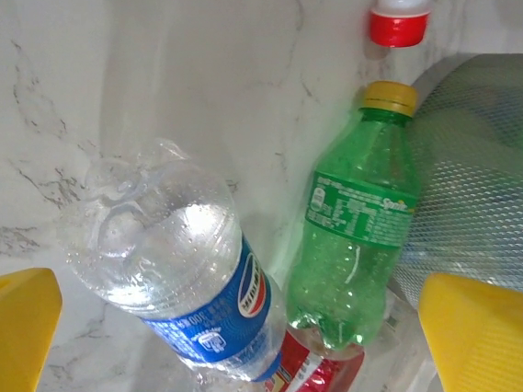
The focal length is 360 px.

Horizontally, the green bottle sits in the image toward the right.
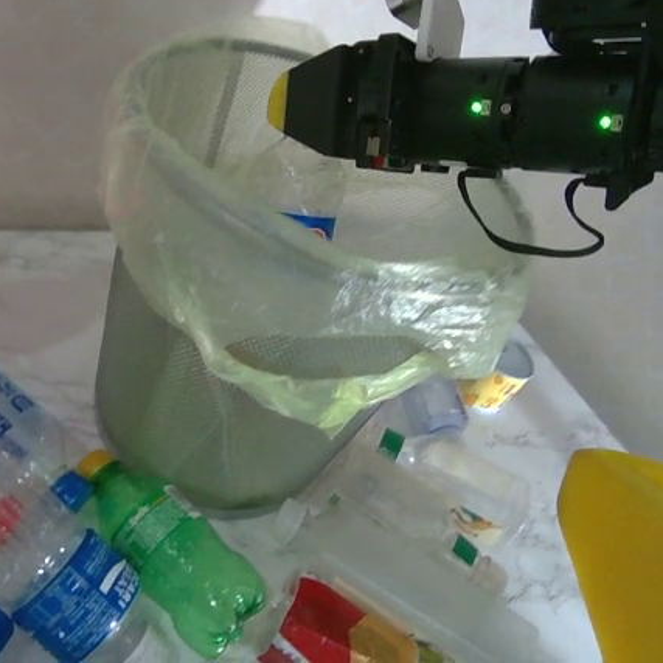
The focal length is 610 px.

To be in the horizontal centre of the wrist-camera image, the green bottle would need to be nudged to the right.
